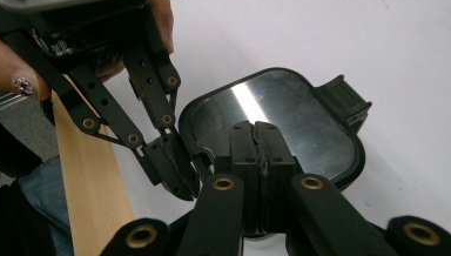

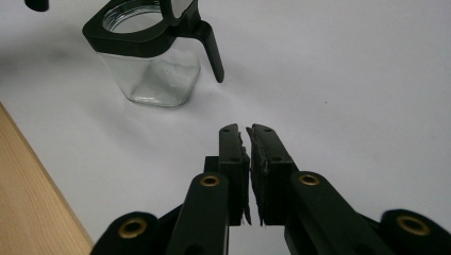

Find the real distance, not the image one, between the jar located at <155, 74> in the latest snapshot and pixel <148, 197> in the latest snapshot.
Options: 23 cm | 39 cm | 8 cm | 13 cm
13 cm
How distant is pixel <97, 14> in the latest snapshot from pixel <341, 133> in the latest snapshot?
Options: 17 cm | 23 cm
23 cm
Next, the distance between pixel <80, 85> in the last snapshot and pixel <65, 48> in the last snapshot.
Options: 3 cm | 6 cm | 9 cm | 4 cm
9 cm
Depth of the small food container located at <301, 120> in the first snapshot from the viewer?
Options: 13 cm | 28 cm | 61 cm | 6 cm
13 cm
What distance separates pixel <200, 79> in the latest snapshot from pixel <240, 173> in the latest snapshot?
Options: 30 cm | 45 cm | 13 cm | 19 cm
19 cm
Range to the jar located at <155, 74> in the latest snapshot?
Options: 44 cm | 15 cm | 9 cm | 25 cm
25 cm
